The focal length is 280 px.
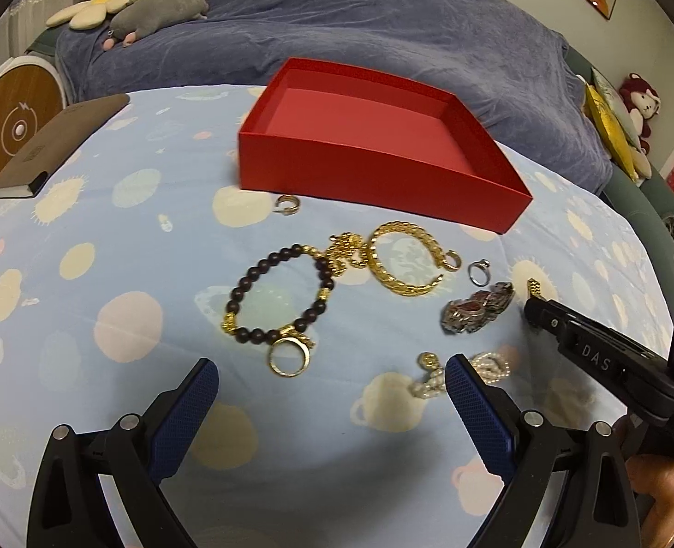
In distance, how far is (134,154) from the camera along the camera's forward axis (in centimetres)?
21.1

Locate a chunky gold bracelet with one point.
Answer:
(402, 258)

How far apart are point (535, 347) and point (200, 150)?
0.328m

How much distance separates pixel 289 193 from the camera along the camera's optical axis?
20.8 cm

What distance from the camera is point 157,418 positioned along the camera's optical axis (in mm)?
66

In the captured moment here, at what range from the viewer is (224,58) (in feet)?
1.918

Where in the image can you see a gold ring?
(288,359)

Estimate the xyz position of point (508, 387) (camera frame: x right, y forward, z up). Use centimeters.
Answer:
(11.2, 15.2, -7.3)

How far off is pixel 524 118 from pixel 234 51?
2.983ft

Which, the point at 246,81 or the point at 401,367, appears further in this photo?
the point at 246,81

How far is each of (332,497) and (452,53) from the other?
1254 millimetres

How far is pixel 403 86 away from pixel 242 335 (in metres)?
0.376

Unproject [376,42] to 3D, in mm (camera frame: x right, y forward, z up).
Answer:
(122, 653, 704)

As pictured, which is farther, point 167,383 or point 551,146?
point 551,146

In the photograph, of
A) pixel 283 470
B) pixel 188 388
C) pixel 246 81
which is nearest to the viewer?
pixel 188 388

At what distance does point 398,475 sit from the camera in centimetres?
11.5

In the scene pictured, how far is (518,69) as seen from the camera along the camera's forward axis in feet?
2.674

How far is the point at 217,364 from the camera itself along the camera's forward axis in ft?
0.431

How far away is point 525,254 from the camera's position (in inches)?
9.09

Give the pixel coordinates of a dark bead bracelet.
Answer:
[277,302]
